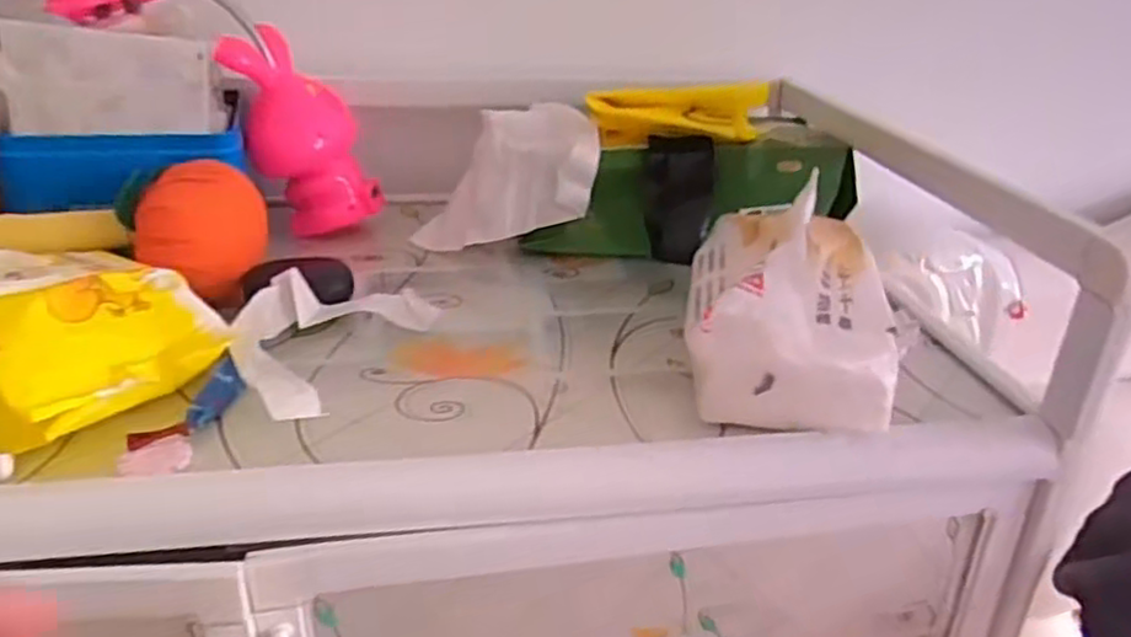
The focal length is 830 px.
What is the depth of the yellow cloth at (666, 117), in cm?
54.6
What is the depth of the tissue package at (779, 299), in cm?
44.0
